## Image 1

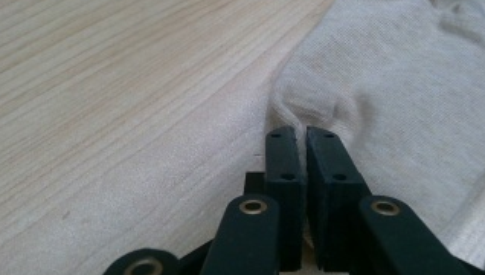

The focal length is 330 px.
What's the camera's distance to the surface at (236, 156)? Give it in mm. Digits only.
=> 123
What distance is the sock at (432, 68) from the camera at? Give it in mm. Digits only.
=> 125
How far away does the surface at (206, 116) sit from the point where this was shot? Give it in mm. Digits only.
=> 131
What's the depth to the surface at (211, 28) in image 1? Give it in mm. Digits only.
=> 152
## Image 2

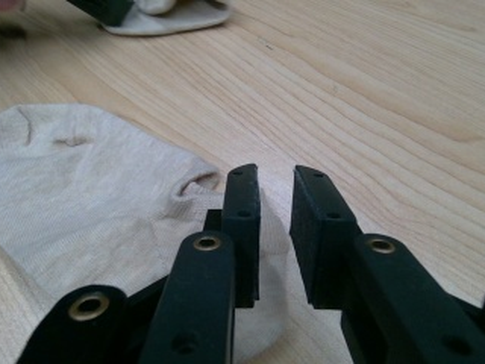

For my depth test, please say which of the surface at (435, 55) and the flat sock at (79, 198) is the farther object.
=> surface at (435, 55)
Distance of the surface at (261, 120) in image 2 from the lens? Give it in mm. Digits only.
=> 181
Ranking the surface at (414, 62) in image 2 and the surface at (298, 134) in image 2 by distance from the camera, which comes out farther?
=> surface at (414, 62) in image 2
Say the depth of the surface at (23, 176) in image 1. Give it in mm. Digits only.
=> 120
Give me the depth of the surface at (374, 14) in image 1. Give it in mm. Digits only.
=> 143
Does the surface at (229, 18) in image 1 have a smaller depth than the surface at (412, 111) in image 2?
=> Yes.
